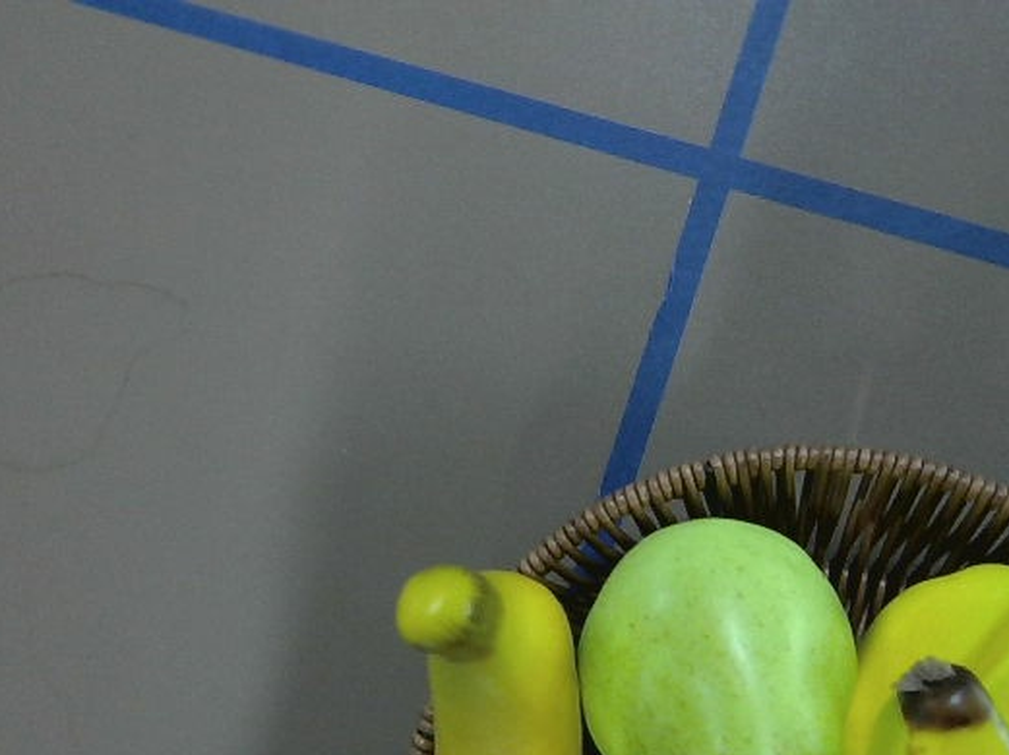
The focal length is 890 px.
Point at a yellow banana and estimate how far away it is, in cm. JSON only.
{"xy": [490, 630], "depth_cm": 18.3}
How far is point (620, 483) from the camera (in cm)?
28.8
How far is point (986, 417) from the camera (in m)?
0.28
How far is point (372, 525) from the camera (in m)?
0.29
